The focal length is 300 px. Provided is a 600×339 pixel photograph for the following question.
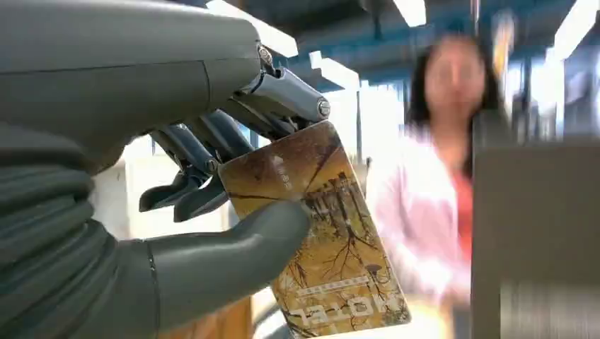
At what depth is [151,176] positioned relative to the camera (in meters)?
0.506

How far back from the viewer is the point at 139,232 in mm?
486

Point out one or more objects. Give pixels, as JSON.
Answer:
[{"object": "card", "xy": [318, 234]}]

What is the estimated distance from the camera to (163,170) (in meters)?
0.523
